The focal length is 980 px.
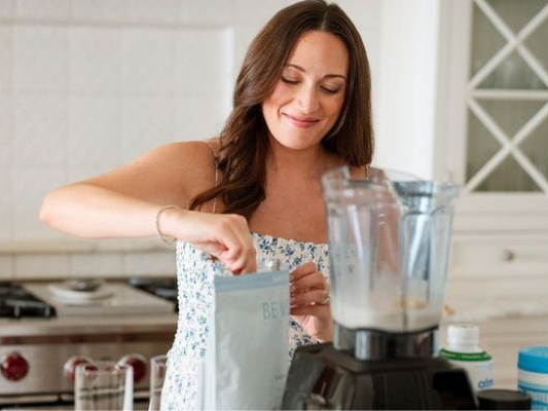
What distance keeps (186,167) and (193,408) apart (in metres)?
0.39

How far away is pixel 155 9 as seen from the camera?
9.64ft

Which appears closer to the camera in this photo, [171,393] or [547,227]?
[171,393]

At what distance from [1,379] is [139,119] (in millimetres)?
1006

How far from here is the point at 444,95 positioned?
2694 mm

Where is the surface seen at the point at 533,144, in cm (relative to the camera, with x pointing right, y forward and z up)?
(73, 285, 17)

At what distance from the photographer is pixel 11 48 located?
2837mm

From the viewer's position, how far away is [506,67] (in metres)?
2.80

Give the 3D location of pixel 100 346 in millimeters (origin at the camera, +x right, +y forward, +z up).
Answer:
(-419, 2339, -342)

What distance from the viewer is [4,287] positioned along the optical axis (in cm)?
270

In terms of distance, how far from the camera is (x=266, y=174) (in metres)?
1.67

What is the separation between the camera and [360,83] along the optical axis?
153cm

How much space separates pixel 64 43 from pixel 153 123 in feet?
1.19

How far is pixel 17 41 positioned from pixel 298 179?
147 cm

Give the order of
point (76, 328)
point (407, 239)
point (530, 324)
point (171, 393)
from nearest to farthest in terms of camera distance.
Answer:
point (407, 239) → point (171, 393) → point (76, 328) → point (530, 324)

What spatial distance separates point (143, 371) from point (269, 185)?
85cm

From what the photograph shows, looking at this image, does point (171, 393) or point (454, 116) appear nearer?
point (171, 393)

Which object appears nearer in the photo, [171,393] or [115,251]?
[171,393]

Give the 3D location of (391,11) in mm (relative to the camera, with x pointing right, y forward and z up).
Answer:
(350, 2983, 582)

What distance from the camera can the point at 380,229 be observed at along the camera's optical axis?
985 mm

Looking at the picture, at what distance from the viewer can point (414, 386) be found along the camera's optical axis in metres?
0.97

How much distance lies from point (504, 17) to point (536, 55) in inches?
5.7

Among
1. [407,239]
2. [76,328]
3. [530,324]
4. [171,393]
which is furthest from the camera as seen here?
[530,324]
